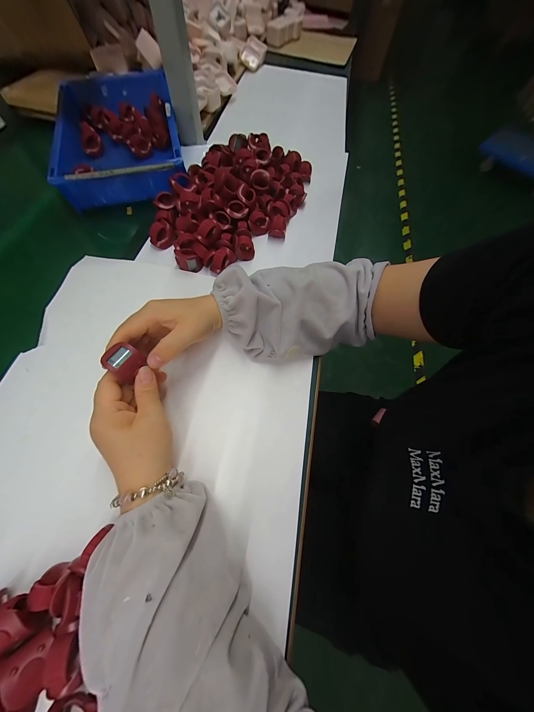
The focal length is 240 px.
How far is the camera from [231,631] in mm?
170

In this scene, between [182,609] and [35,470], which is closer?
[182,609]

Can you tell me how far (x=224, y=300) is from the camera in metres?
0.284

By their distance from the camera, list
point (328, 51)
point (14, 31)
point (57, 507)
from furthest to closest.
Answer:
1. point (328, 51)
2. point (14, 31)
3. point (57, 507)

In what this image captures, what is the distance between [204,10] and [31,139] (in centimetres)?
68.0

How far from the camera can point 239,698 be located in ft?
0.495

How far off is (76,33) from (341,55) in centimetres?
92.5

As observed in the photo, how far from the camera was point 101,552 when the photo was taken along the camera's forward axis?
0.603 ft

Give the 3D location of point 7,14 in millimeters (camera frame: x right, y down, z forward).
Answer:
(-628, -827, 581)

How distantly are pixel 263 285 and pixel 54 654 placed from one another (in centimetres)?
36.7

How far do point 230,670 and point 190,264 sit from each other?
1.354ft

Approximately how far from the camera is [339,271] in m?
0.302

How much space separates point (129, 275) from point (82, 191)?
0.182 m

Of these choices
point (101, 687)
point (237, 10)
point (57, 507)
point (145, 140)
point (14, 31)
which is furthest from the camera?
point (237, 10)

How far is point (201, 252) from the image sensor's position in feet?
1.175

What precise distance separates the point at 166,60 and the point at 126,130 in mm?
137

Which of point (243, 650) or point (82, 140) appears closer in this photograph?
point (243, 650)

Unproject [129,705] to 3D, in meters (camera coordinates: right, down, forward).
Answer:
(-0.080, 0.203, 0.140)

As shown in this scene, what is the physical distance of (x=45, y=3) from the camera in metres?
0.541

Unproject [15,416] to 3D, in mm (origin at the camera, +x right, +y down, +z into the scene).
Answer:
(-294, 71, 280)

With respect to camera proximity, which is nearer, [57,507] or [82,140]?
[57,507]

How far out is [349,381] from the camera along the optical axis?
39.57 inches

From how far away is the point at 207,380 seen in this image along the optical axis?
30.5 cm
